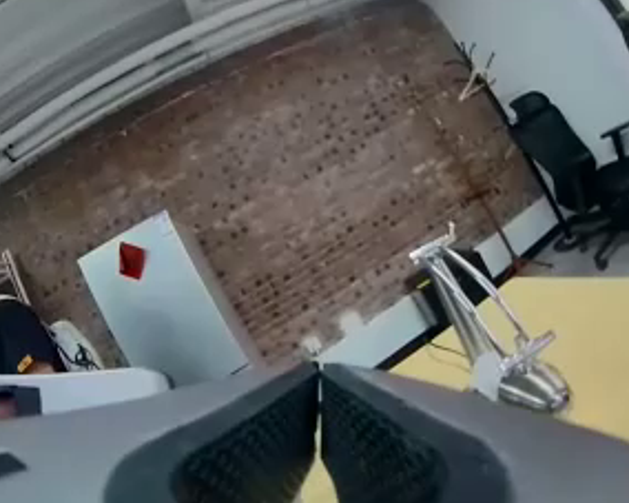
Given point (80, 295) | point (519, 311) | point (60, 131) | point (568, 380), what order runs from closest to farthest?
point (568, 380) < point (519, 311) < point (60, 131) < point (80, 295)

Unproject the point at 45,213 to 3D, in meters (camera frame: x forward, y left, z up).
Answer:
(2.067, 1.975, 0.213)

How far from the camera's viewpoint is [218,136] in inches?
87.29

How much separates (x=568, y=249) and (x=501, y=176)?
2.581 feet

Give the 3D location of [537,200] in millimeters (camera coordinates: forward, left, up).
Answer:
(2509, -1912, 389)

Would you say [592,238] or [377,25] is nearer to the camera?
[592,238]

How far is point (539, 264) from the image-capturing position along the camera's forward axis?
223.8cm

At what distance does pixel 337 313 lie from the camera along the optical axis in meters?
2.304

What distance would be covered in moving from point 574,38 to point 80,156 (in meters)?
3.559

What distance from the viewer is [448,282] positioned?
0.367 metres

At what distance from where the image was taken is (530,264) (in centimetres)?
234.0

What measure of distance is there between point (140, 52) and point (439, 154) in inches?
88.27

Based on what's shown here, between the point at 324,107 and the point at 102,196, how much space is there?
173.6 cm

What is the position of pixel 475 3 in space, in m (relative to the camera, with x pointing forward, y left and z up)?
(2.031, -1.288, 1.937)

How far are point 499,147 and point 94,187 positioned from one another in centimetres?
319.2

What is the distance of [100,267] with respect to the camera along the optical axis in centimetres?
152.3

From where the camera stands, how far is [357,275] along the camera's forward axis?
2.320 meters

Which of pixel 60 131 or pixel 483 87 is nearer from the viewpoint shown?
pixel 60 131

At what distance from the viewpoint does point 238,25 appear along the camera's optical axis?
192.6cm

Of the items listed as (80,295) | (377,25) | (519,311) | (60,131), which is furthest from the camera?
(377,25)

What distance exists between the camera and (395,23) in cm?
239.3

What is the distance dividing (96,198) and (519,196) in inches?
129.68
